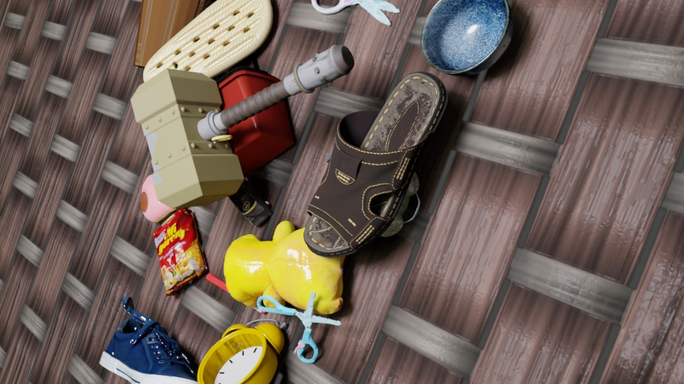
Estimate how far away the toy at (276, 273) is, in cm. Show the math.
Edge pixels: (222, 268), (342, 268)
Physical span parallel to the image plane ≈ 16.8 cm
Span in the image = 342 - 222 = 120 px
Focal length ≈ 680 px
Depth = focal length * physical span / span in the image = 680 * 16.8 / 120 = 95.2 cm
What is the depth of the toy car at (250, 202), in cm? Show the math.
Edge pixels: (239, 188), (267, 222)
Physical span parallel to the image plane ≈ 6.9 cm
Span in the image = sqrt((267 - 239)^2 + (222 - 188)^2) = 44 px
Depth = focal length * physical span / span in the image = 680 * 6.9 / 44 = 106.6 cm
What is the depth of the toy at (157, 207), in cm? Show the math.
Edge pixels: (145, 179), (170, 214)
Physical span parallel to the image plane ≈ 7.6 cm
Span in the image = sqrt((170 - 145)^2 + (214 - 179)^2) = 43 px
Depth = focal length * physical span / span in the image = 680 * 7.6 / 43 = 120.2 cm
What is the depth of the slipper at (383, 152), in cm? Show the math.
Edge pixels: (413, 72), (328, 256)
Physical span parallel to the image plane ≈ 25.2 cm
Span in the image = sqrt((413 - 328)^2 + (256 - 72)^2) = 203 px
Depth = focal length * physical span / span in the image = 680 * 25.2 / 203 = 84.4 cm
